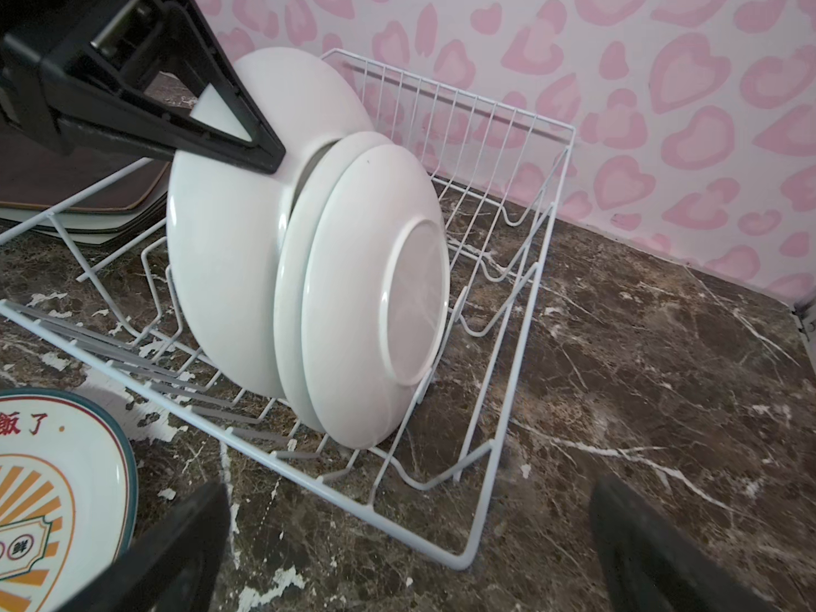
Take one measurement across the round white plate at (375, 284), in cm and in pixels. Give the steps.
True size ≈ 18.0 cm
Edges: (354, 447), (397, 145)
Apparent size = √((397 − 354)² + (447 − 145)²) = 305 px
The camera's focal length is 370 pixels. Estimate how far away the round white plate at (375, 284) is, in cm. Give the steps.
Distance = focal length × true size / apparent size = 370 × 18.0 / 305 = 21.8 cm
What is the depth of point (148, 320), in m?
0.341
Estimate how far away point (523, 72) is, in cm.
46.8
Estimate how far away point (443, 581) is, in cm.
25.2
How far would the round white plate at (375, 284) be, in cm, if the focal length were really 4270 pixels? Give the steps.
Distance = focal length × true size / apparent size = 4270 × 18.0 / 305 = 252.0 cm
